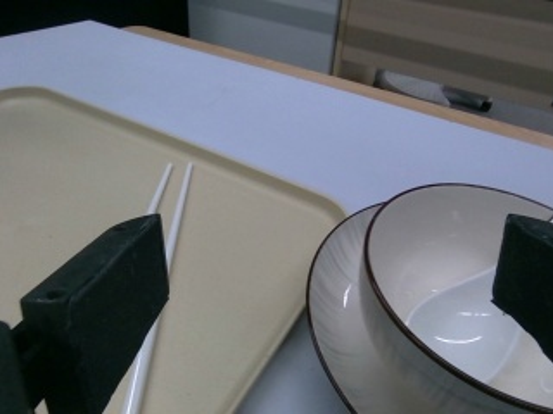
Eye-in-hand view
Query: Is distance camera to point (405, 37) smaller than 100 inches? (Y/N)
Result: Y
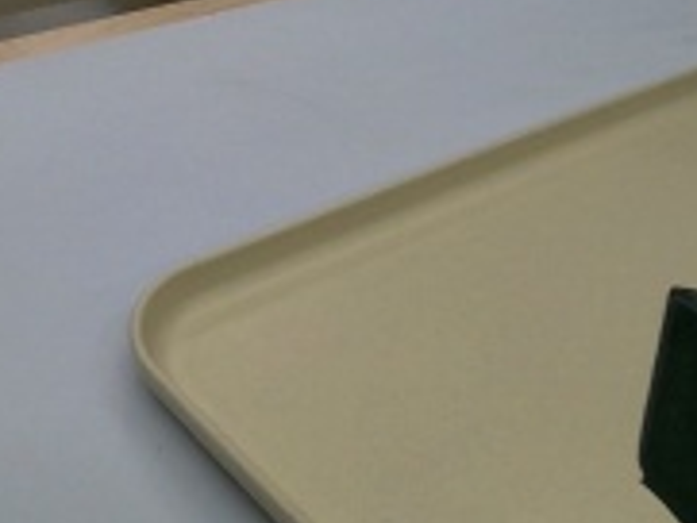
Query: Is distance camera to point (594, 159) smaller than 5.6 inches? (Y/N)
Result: N
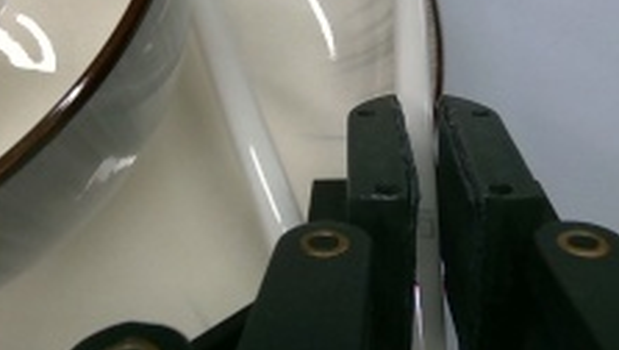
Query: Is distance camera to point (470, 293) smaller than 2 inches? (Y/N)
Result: N
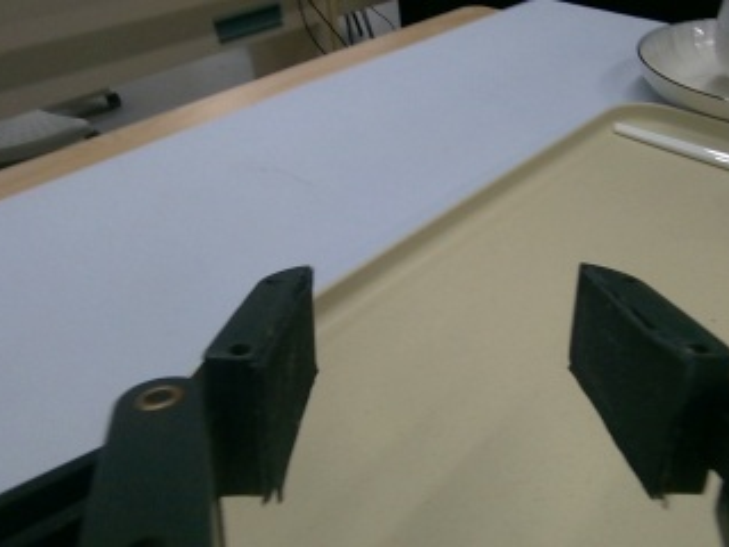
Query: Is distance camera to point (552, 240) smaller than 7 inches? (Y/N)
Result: N
